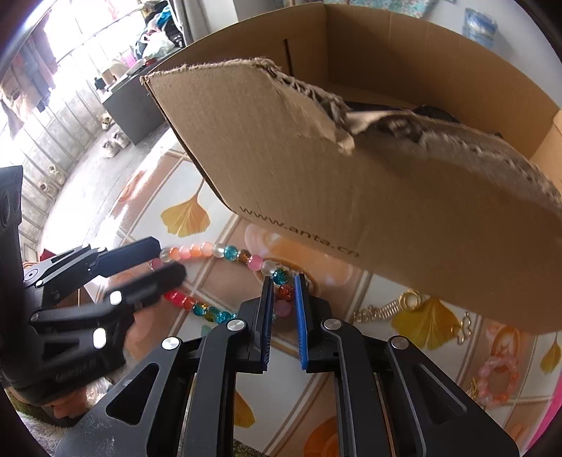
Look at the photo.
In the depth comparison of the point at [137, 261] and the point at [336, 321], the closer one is the point at [336, 321].
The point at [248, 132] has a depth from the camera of 64 millimetres.
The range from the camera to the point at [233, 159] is 84 millimetres.
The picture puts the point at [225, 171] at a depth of 97 millimetres.
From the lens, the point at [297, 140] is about 57 millimetres away.
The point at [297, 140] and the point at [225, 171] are 51 millimetres apart.
